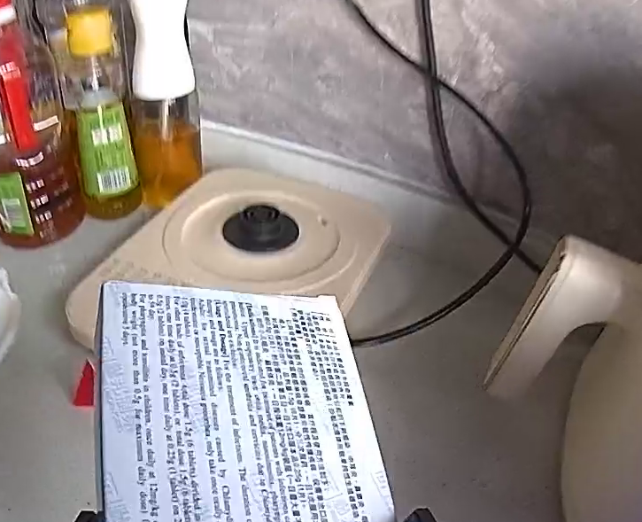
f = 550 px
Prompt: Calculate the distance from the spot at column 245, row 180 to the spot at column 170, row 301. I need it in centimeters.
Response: 33.3 centimeters

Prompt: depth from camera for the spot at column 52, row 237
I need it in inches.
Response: 16.4 inches

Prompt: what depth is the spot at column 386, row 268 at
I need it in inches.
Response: 16.3 inches

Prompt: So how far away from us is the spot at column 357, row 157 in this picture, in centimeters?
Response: 44.8 centimeters

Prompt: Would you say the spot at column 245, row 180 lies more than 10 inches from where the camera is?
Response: yep

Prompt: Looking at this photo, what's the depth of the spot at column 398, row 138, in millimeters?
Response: 422 millimeters

